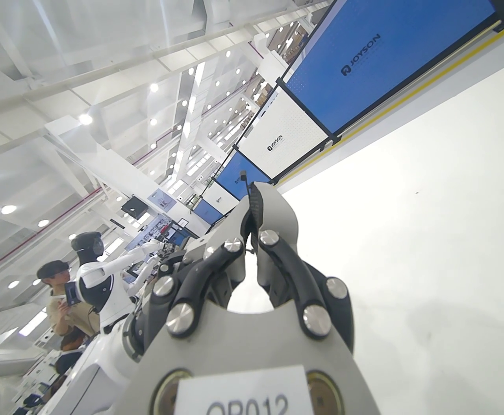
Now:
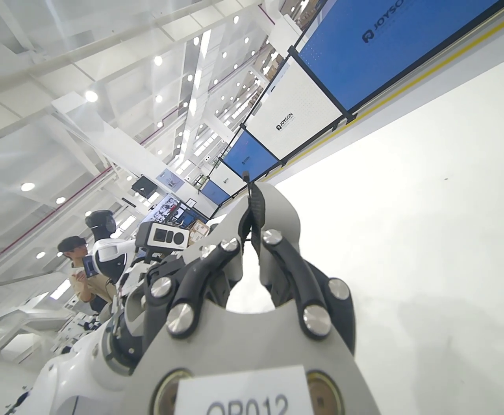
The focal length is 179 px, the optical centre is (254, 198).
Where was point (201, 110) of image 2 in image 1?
[195, 132]
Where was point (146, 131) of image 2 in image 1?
[139, 152]
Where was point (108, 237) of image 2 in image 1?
[95, 260]
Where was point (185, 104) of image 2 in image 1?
[179, 127]
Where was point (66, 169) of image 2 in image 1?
[53, 190]
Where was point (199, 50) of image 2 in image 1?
[194, 79]
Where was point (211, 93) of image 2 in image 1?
[205, 117]
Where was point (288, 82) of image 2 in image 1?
[277, 108]
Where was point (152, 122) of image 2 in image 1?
[145, 143]
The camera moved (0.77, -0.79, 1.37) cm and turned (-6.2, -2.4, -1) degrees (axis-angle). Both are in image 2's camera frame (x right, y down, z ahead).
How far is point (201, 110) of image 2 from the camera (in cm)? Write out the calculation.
Same point in image 1: (195, 132)
Lens distortion: small
With the camera's turn undone = (195, 132) rotated by (6.2, 2.4, 1) degrees = (202, 109)
Shift in x = 202 − 201 = 1 px, too small to triangulate
Depth ≈ 682.8 cm
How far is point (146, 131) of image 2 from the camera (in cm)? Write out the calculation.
Same point in image 1: (139, 152)
Lens distortion: small
With the camera's turn undone = (139, 152) rotated by (6.2, 2.4, 1) degrees = (147, 130)
Shift in x = 147 − 146 = 1 px, too small to triangulate
Depth ≈ 637.3 cm
